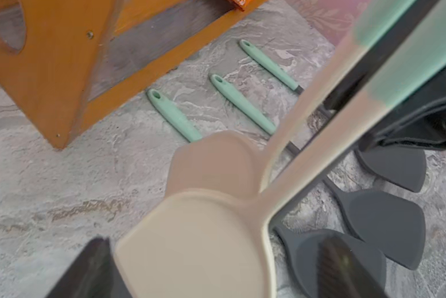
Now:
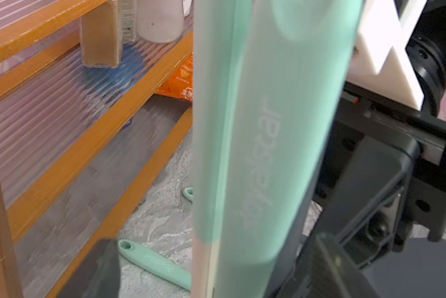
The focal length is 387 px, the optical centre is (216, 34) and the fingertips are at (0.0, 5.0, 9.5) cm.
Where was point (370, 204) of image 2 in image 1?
out of view
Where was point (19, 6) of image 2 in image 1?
out of view
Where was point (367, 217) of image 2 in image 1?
out of view
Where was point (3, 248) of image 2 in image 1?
[104, 35]
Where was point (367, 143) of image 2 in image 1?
out of view
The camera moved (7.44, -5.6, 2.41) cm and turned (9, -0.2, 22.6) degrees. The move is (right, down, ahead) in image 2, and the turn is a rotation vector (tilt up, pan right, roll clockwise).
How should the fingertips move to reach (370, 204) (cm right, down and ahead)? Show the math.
In image 1: out of view, so can't triangulate
Depth by eye: about 15.5 cm
Right of the camera: about 6.2 cm
Down from the camera: about 6.4 cm
From the fingertips = (right, down, depth) - fingertips = (6.2, 6.4, 15.5) - (0.0, 5.0, 9.5) = (6.2, 1.4, 6.0) cm
Between the fingers? no
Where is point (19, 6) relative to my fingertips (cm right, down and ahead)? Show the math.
In image 1: out of view, so can't triangulate
Depth by eye: about 26.6 cm
Right of the camera = (x - centre x) * depth / focal length = (19 - 216) * 26.6 / 387 = -13.5 cm
Down from the camera = (y - centre y) * depth / focal length = (6 - 34) * 26.6 / 387 = -1.9 cm
From the fingertips = (right, down, depth) - fingertips = (-13.5, -1.9, 26.6) - (0.0, 5.0, 9.5) = (-13.5, -6.9, 17.1) cm
Between the fingers? no
